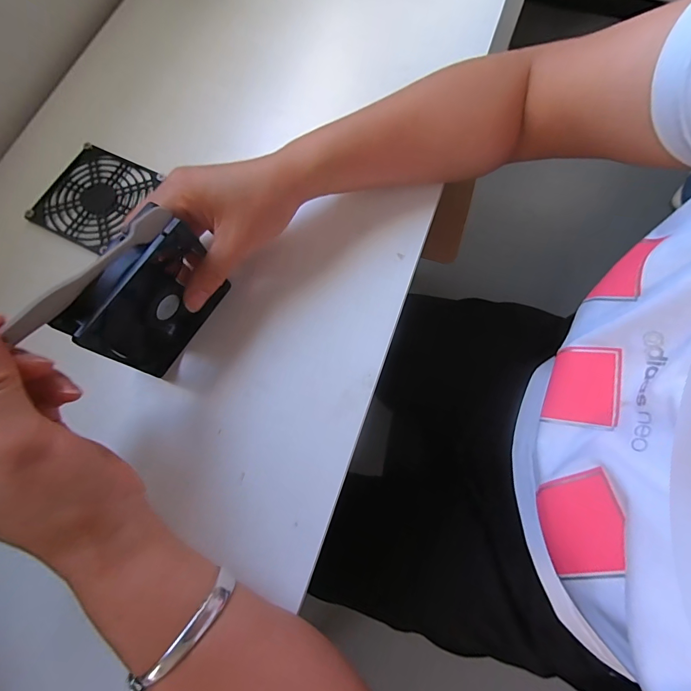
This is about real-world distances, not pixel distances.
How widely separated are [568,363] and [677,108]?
0.529 ft

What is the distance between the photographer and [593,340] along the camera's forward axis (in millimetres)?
253

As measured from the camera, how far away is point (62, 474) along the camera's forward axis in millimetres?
166

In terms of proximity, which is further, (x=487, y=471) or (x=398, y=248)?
(x=487, y=471)

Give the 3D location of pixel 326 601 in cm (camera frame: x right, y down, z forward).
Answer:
(-2.4, 32.4, 47.1)

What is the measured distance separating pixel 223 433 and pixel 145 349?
0.080 meters

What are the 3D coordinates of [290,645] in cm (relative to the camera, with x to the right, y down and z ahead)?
(-3.1, 16.8, 20.8)

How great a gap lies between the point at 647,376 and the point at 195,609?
0.954ft

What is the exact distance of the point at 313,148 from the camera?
0.254m

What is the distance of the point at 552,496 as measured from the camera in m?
0.251

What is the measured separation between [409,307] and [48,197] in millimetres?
412

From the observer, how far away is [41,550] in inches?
6.71

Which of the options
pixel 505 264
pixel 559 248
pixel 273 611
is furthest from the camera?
pixel 505 264

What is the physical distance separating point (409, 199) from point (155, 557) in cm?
31.0

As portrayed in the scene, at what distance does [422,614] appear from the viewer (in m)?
0.441

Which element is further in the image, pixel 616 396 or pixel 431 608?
pixel 431 608

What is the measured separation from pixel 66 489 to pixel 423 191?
319 mm

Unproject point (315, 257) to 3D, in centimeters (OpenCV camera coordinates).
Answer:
(-2.5, -7.3, 31.1)

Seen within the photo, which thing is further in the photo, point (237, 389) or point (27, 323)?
point (237, 389)

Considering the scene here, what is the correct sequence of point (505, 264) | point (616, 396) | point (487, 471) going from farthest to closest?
point (505, 264) > point (487, 471) > point (616, 396)

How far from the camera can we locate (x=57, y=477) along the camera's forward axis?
6.49 inches

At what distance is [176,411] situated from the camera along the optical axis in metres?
0.269

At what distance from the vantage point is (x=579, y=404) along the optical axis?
0.258m
